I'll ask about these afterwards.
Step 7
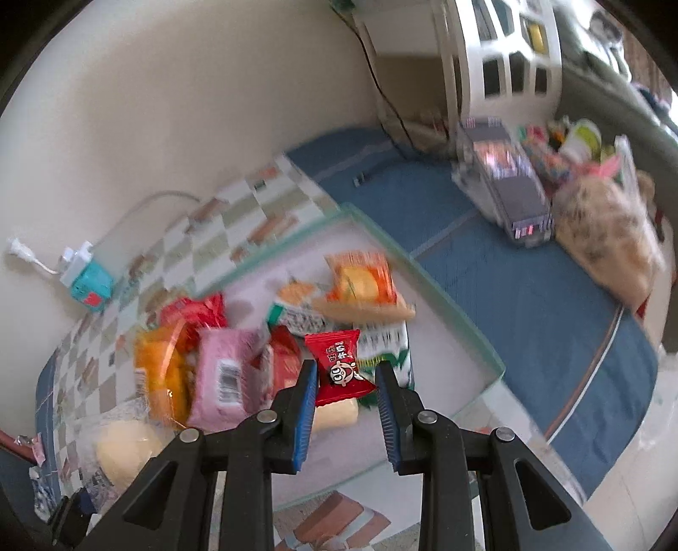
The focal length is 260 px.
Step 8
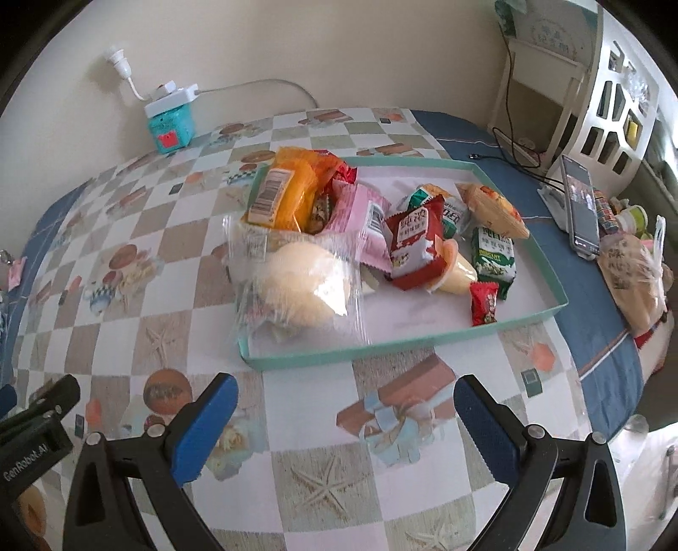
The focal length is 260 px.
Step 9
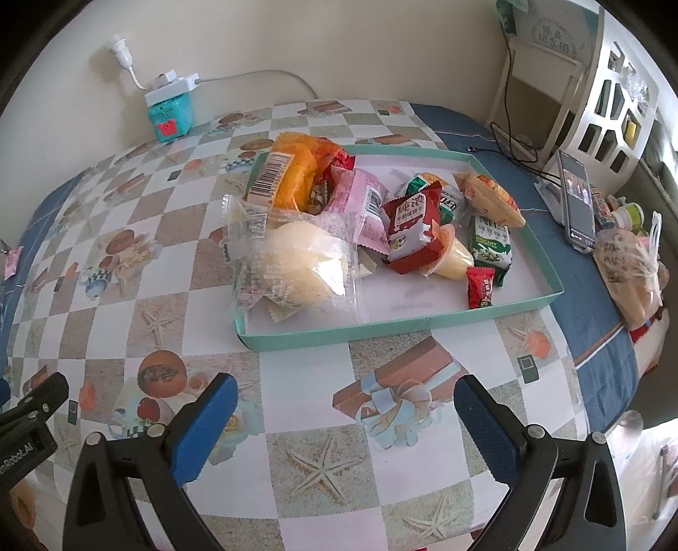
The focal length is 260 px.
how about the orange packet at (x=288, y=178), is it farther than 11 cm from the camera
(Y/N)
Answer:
Y
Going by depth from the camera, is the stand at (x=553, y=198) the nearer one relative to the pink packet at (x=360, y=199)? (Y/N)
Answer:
N
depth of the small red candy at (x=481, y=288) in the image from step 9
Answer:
19.8 cm
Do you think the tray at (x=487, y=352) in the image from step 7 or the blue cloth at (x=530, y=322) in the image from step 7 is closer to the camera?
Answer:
the tray
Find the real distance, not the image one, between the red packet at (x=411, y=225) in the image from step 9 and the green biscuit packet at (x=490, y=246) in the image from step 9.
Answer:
8.3 cm
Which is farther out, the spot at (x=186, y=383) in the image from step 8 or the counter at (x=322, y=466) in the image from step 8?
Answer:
the spot at (x=186, y=383) in the image from step 8
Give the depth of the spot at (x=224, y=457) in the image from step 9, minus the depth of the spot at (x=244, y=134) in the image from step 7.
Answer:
-27.4 cm
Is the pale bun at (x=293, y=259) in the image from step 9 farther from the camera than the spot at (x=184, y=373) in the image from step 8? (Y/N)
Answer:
N
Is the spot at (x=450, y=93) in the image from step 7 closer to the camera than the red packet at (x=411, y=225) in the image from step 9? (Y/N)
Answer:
N
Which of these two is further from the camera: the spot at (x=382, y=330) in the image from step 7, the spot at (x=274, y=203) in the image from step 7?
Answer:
the spot at (x=274, y=203) in the image from step 7
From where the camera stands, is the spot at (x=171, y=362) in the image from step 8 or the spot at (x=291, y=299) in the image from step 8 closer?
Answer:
the spot at (x=291, y=299) in the image from step 8
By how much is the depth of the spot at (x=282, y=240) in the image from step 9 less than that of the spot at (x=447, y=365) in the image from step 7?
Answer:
4.6 cm
